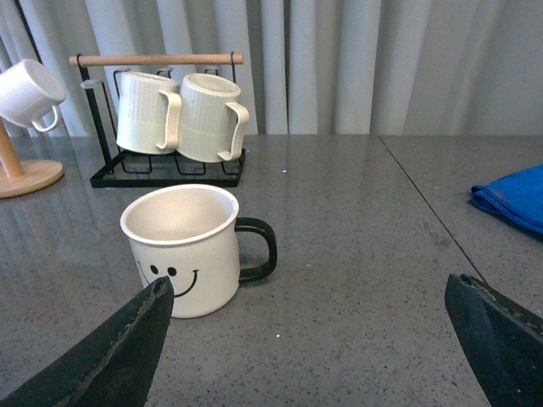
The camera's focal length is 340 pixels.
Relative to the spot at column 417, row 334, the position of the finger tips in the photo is higher.
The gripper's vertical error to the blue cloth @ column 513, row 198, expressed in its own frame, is 0.12 m down.
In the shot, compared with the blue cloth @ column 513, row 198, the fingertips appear lower.
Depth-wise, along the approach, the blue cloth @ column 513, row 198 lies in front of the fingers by 0.28 m.
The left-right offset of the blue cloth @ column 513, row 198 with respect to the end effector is 0.28 m right.
